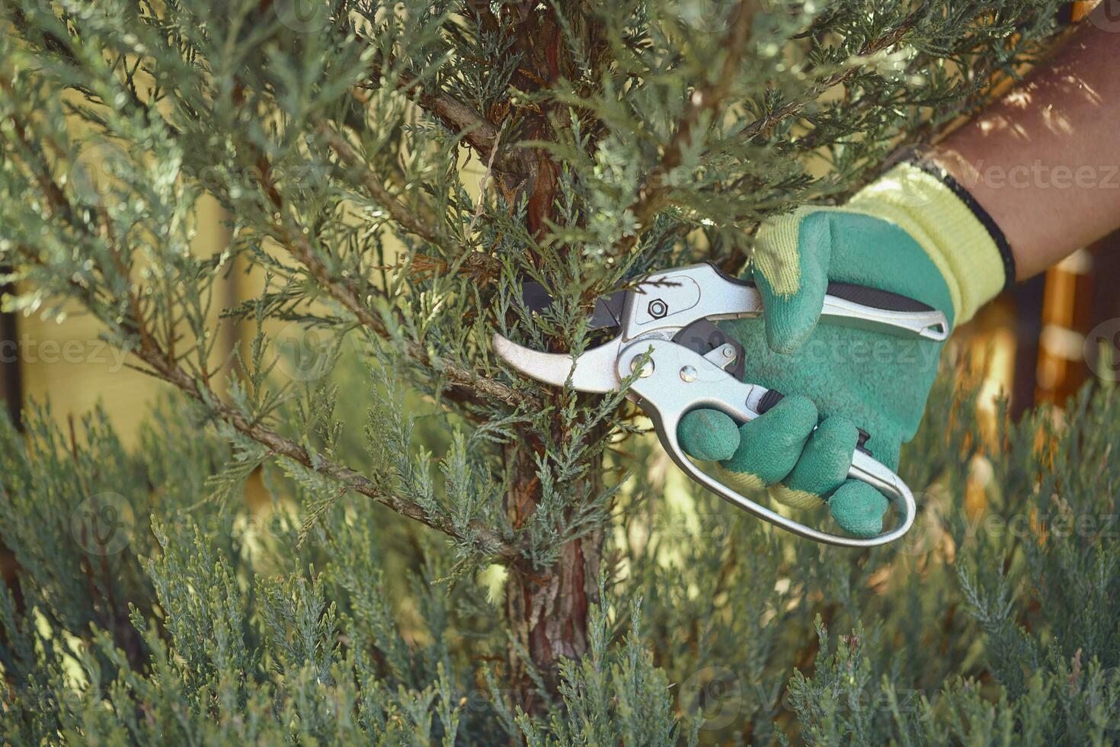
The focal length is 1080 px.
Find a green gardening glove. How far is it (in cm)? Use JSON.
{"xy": [843, 358], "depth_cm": 49.9}
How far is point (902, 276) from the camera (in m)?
0.50
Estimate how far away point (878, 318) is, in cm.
47.4
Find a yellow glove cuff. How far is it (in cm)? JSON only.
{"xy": [939, 233], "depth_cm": 52.5}
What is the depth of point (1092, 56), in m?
0.53
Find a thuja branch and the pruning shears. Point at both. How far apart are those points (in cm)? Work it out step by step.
Thuja branch: at (302, 455), depth: about 41.8 cm
Pruning shears: at (715, 367), depth: about 46.4 cm
Difference in the image plane: about 16.9 cm
Depth difference = 46.4 - 41.8 = 4.6 cm
Distance = sqrt(difference in the image plane^2 + depth difference^2) = sqrt(16.9^2 + 4.6^2) = 17.5 cm
